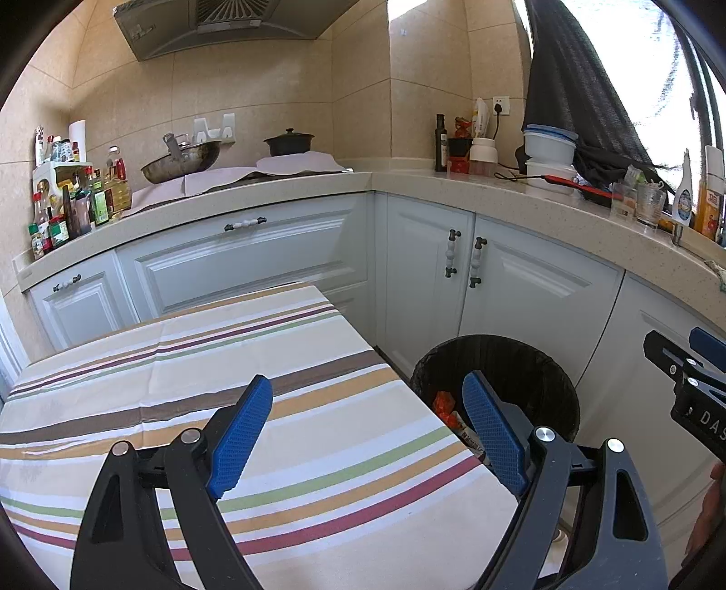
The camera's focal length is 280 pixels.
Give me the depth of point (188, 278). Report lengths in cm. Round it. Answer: 66
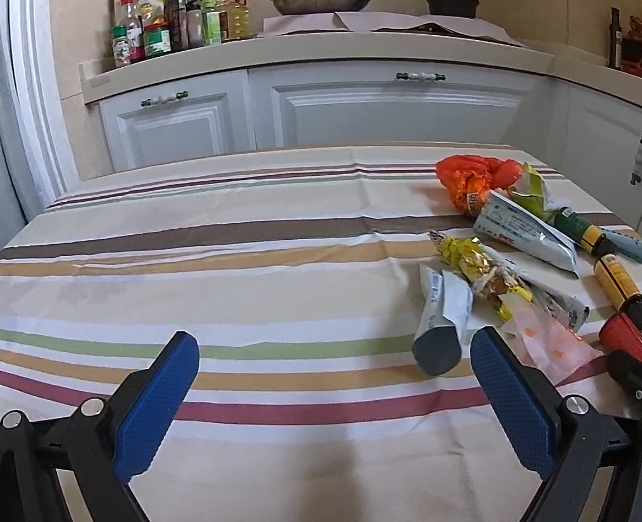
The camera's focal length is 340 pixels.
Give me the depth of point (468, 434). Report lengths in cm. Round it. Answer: 13
